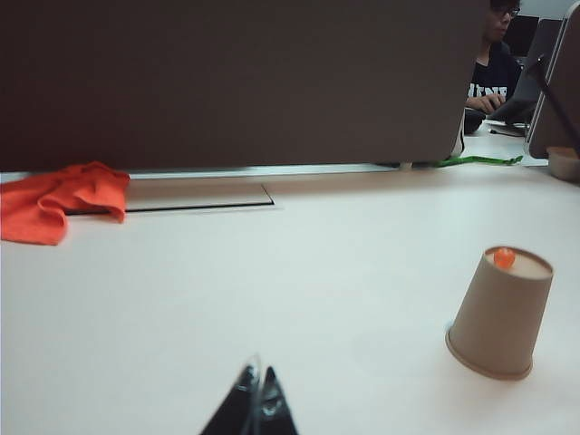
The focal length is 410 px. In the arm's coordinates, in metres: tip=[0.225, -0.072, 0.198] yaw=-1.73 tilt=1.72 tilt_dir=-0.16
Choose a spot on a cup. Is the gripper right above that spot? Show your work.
Cup: at (498, 314)
Going straight down, the gripper lands: below the image
Gap right in the image ~ 0.169 m
Gap up in the image ~ 0.203 m
Image right, in the arm's axes = (cos(yaw), sin(yaw)) = (cos(-1.73), sin(-1.73)) = (-0.159, -0.987)
Image up, in the arm's axes = (-sin(yaw), cos(yaw)) = (0.987, -0.159)
Move = gap right * image right + gap up * image up = 0.169 * (-0.159, -0.987) + 0.203 * (0.987, -0.159) = (0.173, -0.199) m
Goal = tip + move = (0.225, -0.072) + (0.173, -0.199) = (0.398, -0.271) m
Length of the move = sqrt(0.173**2 + (-0.199)**2) = 0.264 m
Lined up (within 0.02 m)? 0.264 >= 0.02, so no
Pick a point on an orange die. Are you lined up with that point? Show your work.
Orange die: at (506, 257)
Going straight down, the gripper lands: below the image
Gap right in the image ~ 0.178 m
Gap up in the image ~ 0.225 m
Image right, in the arm's axes = (cos(yaw), sin(yaw)) = (cos(-1.73), sin(-1.73)) = (-0.159, -0.987)
Image up, in the arm's axes = (-sin(yaw), cos(yaw)) = (0.987, -0.159)
Move = gap right * image right + gap up * image up = 0.178 * (-0.159, -0.987) + 0.225 * (0.987, -0.159) = (0.194, -0.211) m
Goal = tip + move = (0.225, -0.072) + (0.194, -0.211) = (0.419, -0.283) m
Length of the move = sqrt(0.194**2 + (-0.211)**2) = 0.287 m
Lined up (within 0.02 m)? 0.287 >= 0.02, so no
